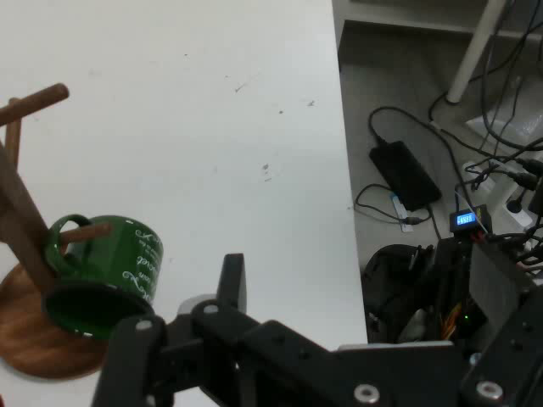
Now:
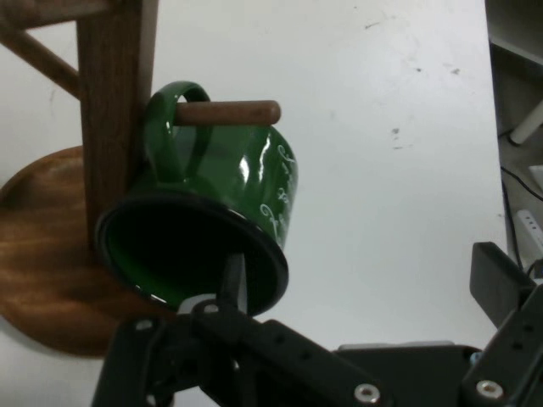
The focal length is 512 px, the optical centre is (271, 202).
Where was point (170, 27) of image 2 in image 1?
[87, 140]
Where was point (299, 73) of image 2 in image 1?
[187, 144]
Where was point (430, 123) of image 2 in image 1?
[292, 152]
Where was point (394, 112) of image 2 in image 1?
[263, 152]
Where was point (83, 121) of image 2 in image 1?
[15, 255]
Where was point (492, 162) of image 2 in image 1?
[343, 168]
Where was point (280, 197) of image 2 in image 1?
[139, 262]
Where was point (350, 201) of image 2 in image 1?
[235, 230]
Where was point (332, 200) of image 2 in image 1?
[221, 233]
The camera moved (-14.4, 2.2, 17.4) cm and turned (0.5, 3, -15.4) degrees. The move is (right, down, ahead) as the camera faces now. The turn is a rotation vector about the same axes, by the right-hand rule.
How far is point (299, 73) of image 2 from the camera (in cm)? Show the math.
Match in image 1: (187, 144)
Lens distortion: small
Corrected for the turn = (187, 144) rotated by (-0.5, -3, 15.4) degrees = (178, 124)
Parallax in x = 178 - 299 = -121 px
Pixels from centre = 178 - 271 = -93 px
Depth = (focal length · move right - pixels from centre · move ahead) / parallax = (512 · (-14.4) - (-93) · 17.4) / (-121) = (-7372.8 - (-1618.2)) / (-121) = -5754.6 / (-121) = 47.6 cm
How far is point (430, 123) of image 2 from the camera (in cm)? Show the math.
Match in image 1: (292, 152)
Lens distortion: small
Corrected for the turn = (292, 152) rotated by (-0.5, -3, 15.4) degrees = (277, 160)
Parallax in x = 277 - 430 = -153 px
Pixels from centre = 277 - 271 = 6 px
Depth = (focal length · move right - pixels from centre · move ahead) / parallax = (512 · (-14.4) - 6 · 17.4) / (-153) = (-7372.8 - 104.4) / (-153) = -7477.2 / (-153) = 48.9 cm
